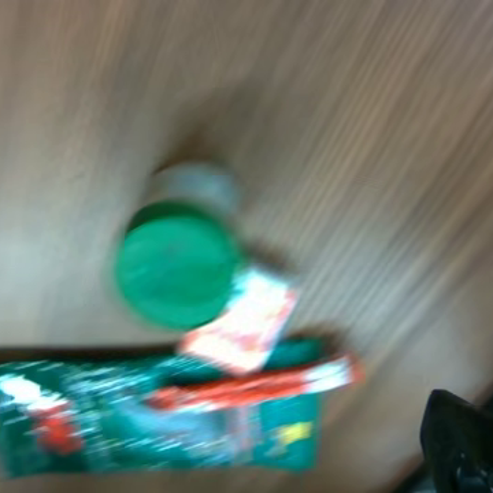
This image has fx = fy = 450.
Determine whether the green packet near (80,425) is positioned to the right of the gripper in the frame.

No.

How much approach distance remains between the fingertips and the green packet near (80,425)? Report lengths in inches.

8.3

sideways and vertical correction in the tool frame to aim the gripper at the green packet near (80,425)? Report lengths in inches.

left 4.4, then down 9.0

